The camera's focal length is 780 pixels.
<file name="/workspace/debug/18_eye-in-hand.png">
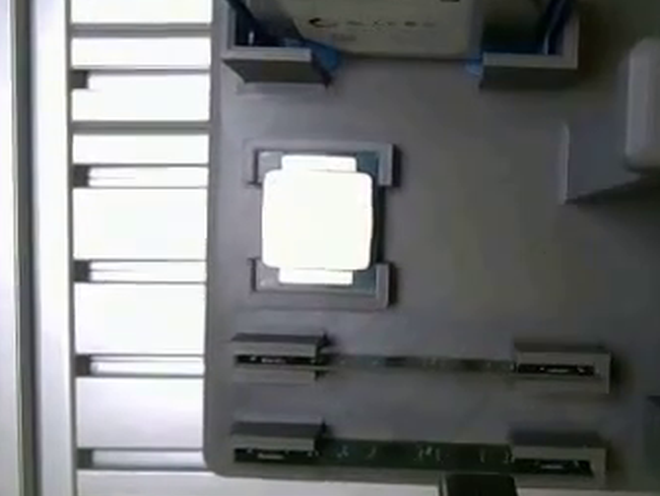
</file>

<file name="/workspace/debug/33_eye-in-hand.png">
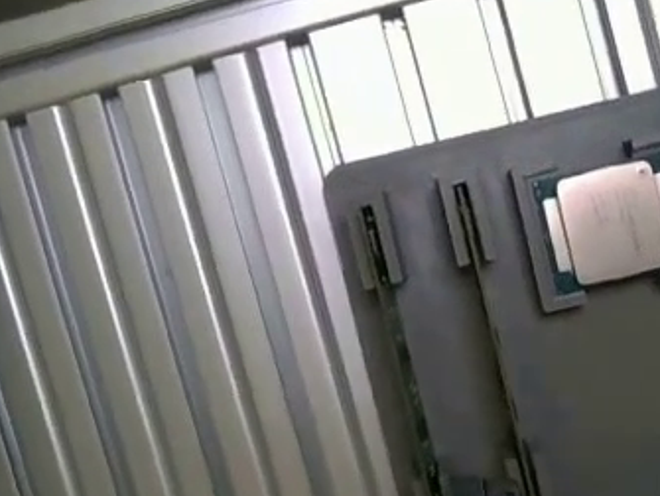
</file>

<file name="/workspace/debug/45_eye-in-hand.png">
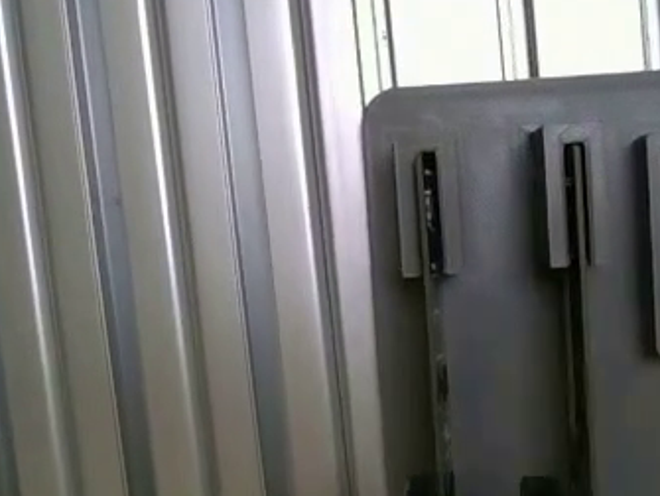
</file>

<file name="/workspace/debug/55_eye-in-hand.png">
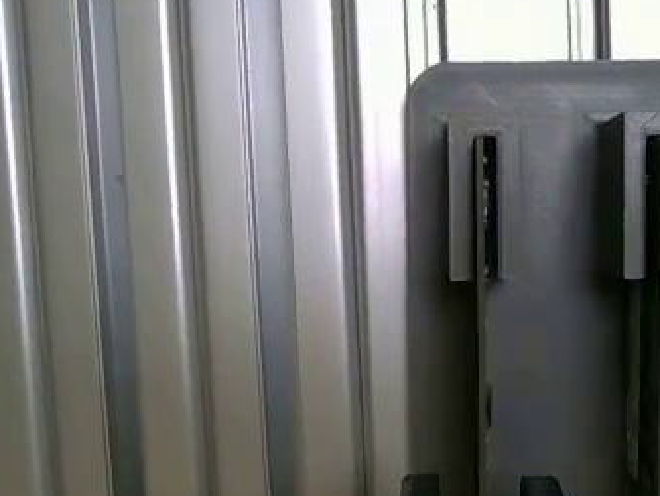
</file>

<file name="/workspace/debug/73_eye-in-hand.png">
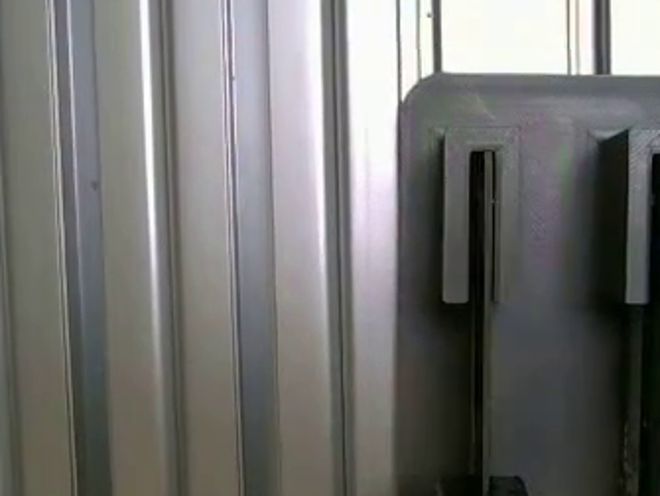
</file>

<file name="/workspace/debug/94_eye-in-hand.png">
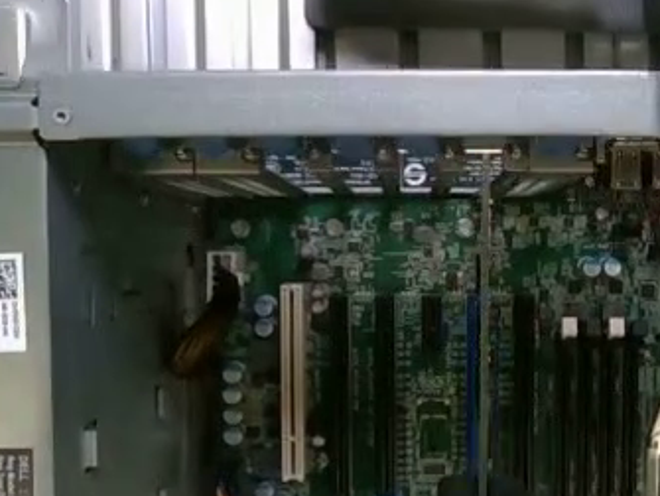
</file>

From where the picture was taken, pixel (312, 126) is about 0.20m away.
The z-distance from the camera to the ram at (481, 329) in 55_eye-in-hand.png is 0.18m.
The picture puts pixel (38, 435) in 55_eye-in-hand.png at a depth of 0.20m.
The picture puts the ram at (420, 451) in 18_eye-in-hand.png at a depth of 0.31m.
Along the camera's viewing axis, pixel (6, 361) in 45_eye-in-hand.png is 0.23m out.
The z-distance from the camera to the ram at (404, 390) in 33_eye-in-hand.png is 0.31m.
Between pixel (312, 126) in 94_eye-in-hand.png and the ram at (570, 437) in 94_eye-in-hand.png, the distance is 0.21m.
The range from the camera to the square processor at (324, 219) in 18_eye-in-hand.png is 0.30m.
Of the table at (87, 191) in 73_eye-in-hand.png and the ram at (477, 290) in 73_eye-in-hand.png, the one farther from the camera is the table.
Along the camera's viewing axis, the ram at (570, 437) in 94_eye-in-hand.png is 0.34m out.
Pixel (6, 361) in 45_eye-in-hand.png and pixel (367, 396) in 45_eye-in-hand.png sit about 0.11m from each other.
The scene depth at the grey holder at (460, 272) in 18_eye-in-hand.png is 0.31m.
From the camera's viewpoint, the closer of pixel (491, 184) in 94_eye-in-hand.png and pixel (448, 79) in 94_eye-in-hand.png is pixel (448, 79) in 94_eye-in-hand.png.
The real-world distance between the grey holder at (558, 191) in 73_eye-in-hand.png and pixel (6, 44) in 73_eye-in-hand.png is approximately 0.13m.
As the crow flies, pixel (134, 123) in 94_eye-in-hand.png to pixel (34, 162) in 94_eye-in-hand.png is 0.03m.
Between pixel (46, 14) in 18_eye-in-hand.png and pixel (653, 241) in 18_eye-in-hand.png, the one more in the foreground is pixel (653, 241) in 18_eye-in-hand.png.
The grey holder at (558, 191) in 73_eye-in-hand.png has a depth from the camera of 0.17m.
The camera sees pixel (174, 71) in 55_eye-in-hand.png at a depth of 0.20m.
